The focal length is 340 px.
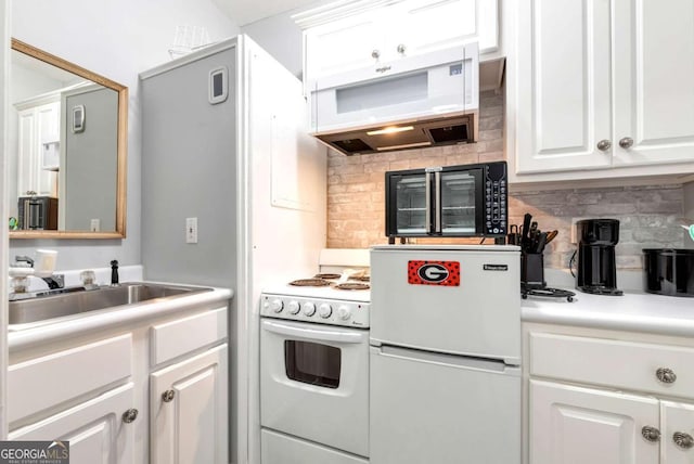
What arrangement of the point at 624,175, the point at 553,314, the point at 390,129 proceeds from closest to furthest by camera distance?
the point at 553,314, the point at 624,175, the point at 390,129

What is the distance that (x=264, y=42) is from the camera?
8.24 feet

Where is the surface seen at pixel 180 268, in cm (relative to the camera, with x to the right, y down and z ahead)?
(-87, 19, 175)

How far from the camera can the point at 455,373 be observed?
1.29m

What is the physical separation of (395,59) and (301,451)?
198cm

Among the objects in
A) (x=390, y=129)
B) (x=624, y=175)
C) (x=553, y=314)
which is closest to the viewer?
(x=553, y=314)

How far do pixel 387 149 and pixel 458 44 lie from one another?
0.67 meters

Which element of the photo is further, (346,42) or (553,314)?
(346,42)

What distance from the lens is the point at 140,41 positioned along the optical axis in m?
1.87

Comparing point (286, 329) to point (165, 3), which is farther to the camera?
point (165, 3)

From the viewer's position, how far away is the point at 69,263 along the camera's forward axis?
5.13 ft

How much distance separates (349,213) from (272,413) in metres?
1.28

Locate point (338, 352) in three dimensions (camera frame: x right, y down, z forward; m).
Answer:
(-0.04, 0.57, 1.58)

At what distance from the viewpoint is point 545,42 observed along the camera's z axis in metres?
1.49

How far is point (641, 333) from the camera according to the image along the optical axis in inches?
43.4

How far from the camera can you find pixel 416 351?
1370mm

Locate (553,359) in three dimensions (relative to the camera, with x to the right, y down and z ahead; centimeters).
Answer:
(74, 46, 120)

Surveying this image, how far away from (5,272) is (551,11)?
2.08 meters

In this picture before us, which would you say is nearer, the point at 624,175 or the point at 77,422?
the point at 77,422

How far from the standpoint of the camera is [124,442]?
1146 mm

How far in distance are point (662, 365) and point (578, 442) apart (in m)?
0.38

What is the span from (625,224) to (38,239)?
2748mm

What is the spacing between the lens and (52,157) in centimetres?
152
